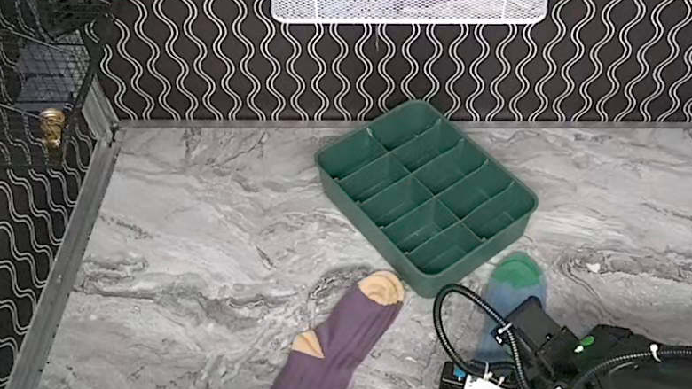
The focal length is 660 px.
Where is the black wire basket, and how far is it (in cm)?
(7, 66), 95.7 cm
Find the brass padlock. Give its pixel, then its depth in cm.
(52, 120), 83.2 cm
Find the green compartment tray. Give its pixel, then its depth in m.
(420, 188), 1.054 m
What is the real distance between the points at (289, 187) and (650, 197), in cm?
61.8
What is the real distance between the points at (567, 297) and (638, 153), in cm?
34.6
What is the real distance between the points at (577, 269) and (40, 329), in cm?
83.9
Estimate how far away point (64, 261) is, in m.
1.098
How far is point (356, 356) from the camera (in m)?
0.941
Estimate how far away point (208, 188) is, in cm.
113.8
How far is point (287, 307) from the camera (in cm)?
99.1
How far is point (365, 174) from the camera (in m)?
1.083
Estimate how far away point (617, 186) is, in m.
1.150
